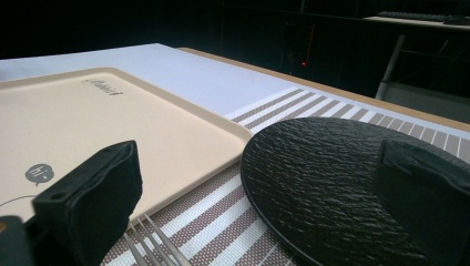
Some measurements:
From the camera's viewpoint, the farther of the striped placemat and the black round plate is the black round plate.
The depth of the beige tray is 284mm.
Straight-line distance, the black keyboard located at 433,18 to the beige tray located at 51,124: 1386mm.
